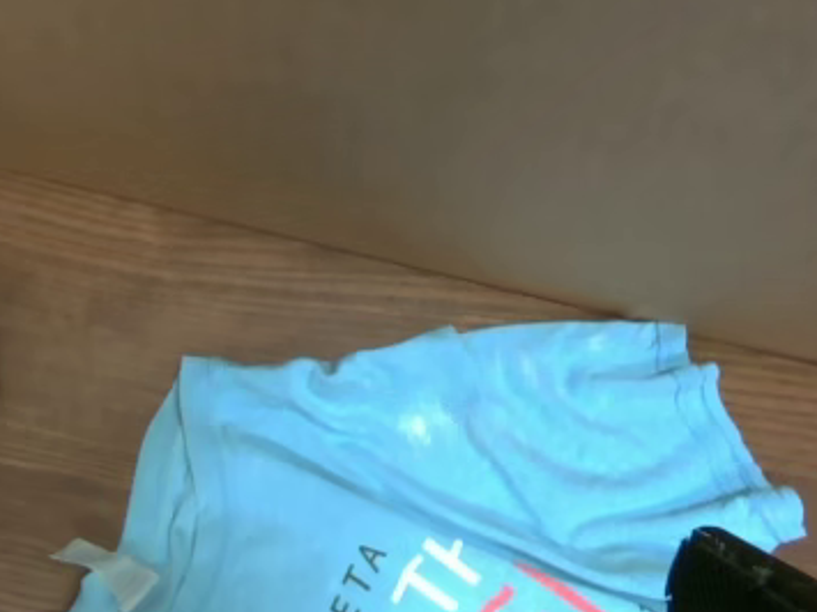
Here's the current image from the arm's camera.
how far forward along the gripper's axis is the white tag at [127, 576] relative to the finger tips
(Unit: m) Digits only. 0.199
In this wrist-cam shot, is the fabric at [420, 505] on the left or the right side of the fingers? right
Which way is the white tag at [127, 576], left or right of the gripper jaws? left
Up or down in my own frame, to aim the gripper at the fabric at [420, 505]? down
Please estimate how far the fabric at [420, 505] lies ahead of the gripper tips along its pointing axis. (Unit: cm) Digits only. 24.4
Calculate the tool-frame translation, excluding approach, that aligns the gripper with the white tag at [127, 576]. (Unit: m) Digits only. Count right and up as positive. (-0.097, -0.220)
